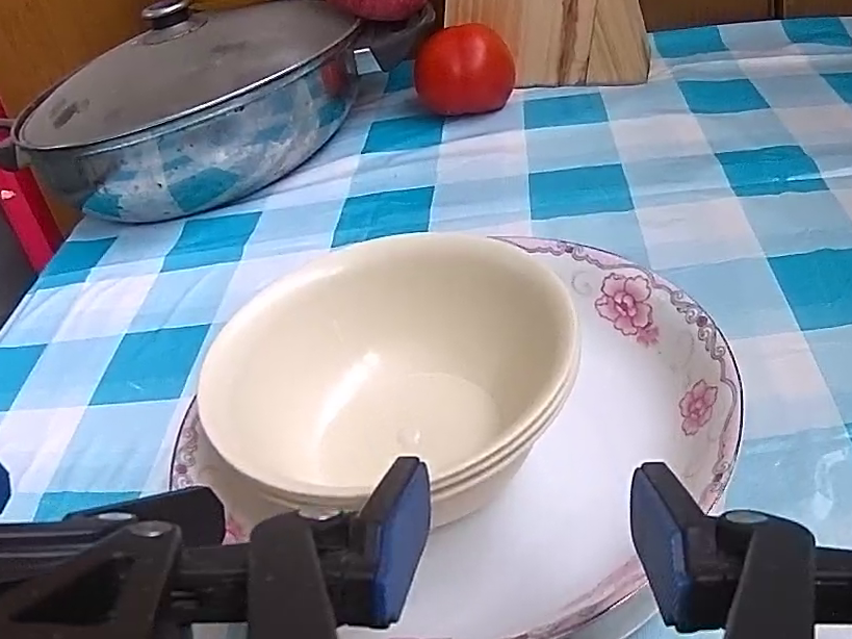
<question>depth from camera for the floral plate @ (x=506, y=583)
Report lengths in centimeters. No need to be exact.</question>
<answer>approx. 22 centimeters</answer>
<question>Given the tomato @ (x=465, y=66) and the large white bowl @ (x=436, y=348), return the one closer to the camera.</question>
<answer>the large white bowl</answer>
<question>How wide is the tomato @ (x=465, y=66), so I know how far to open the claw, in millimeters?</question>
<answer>approx. 68 millimeters</answer>
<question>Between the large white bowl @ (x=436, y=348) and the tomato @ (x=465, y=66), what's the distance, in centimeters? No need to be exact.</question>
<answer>approx. 29 centimeters</answer>
